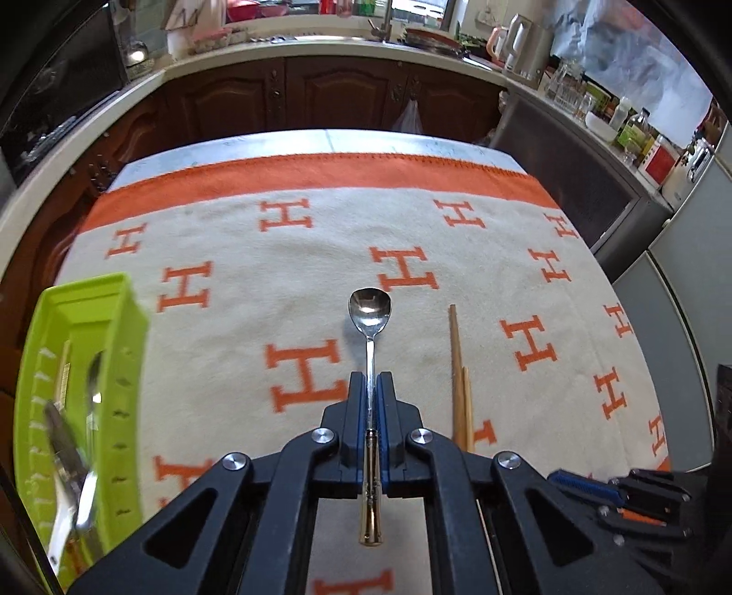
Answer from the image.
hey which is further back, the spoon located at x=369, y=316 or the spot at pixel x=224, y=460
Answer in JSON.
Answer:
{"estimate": "spoon located at x=369, y=316"}
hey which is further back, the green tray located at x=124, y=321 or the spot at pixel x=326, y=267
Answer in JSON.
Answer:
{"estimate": "spot at pixel x=326, y=267"}
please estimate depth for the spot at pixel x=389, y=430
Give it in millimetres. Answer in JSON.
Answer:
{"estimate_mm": 84}
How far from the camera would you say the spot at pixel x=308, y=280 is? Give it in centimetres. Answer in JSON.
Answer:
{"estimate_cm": 20.3}
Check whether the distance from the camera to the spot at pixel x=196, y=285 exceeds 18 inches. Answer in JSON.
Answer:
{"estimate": false}
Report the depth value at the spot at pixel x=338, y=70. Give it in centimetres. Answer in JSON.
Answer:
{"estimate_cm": 58.0}
